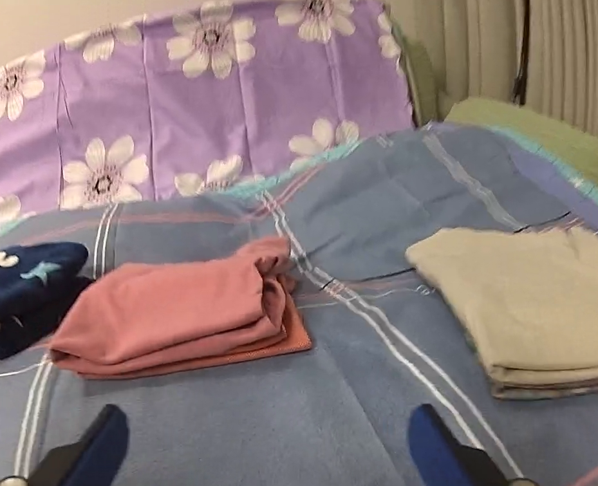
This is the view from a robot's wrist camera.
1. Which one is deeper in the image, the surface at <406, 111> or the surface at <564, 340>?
surface at <406, 111>
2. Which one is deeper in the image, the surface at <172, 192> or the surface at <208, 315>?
surface at <172, 192>
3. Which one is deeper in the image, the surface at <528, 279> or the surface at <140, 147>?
surface at <140, 147>
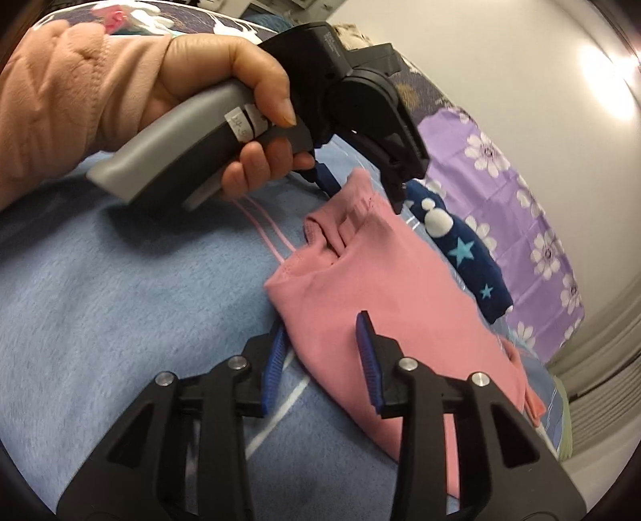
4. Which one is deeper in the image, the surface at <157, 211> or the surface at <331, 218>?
surface at <331, 218>
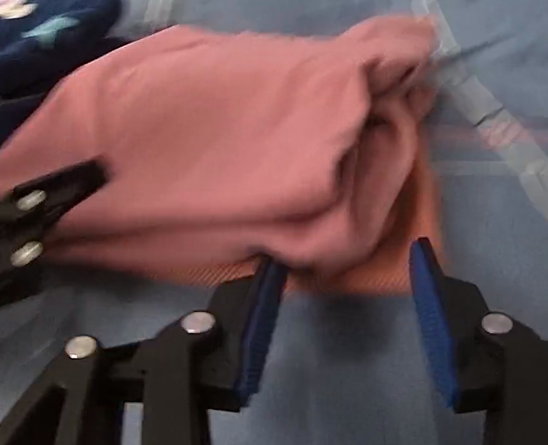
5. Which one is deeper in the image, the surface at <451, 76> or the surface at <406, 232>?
surface at <451, 76>
